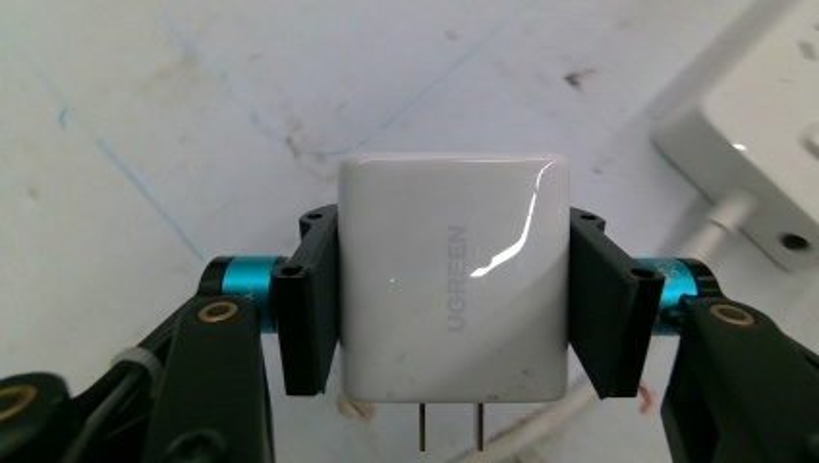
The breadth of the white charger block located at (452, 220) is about 4.8 centimetres.
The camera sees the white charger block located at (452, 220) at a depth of 8.8 centimetres.
